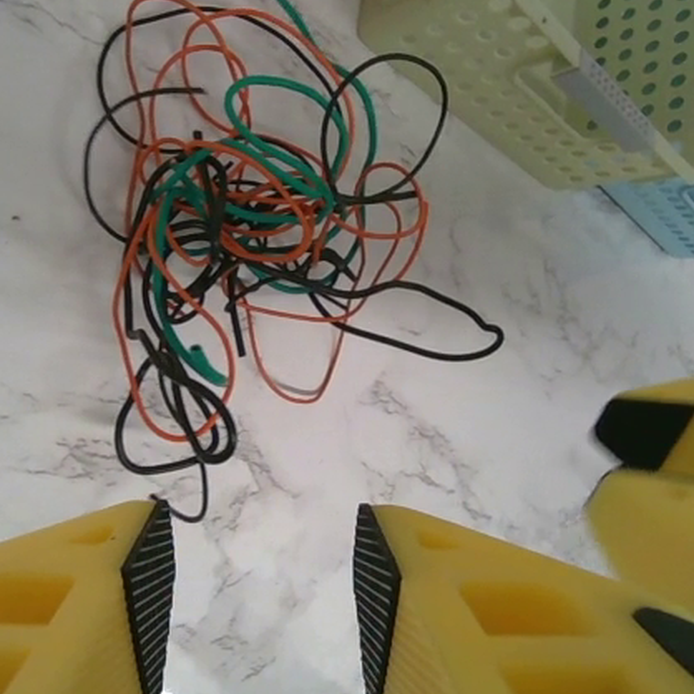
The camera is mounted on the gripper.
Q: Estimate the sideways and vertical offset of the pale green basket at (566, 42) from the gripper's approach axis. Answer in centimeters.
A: right 12.1 cm, up 4.9 cm
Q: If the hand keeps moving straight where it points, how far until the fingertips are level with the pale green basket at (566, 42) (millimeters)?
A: 223 mm
